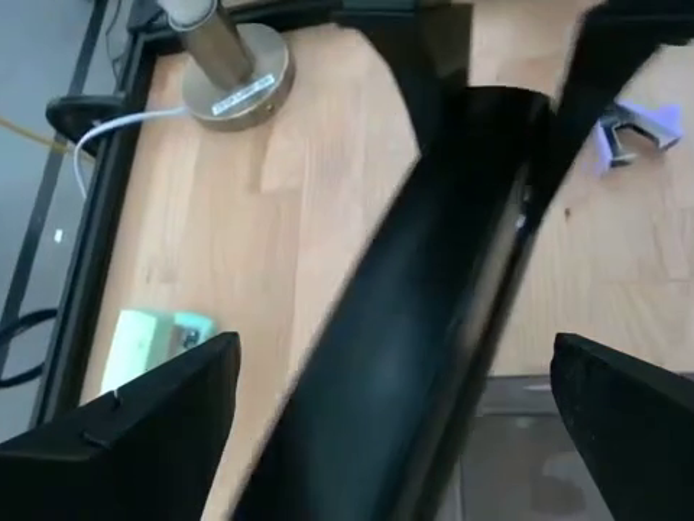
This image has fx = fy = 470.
Query: Imagine showing someone this image flipped left-to-right; which object would they see farther left, the metal post at (x=224, y=58) or the stapler at (x=461, y=248)?
Result: the stapler
Query: Suppose a gust pushed the stapler at (x=461, y=248) leftward in the camera's view. Would that bring it nearer to the metal post at (x=224, y=58) side to side?
Result: yes
